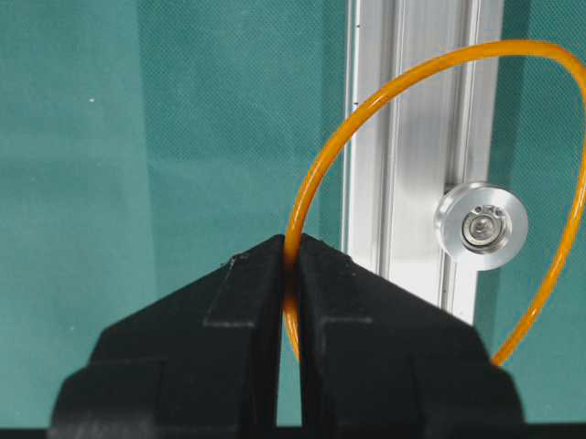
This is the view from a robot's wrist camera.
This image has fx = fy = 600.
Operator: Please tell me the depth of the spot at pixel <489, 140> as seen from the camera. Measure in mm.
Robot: I'd say 252mm.
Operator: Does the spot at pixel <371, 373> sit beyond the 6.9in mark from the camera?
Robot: no
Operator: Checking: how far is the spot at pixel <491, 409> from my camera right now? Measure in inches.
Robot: Depth: 2.7in.
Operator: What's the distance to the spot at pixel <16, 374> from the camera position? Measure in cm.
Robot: That's 30.8cm.
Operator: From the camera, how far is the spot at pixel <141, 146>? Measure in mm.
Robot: Approximately 273mm.
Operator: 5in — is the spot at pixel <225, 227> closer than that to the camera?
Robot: no
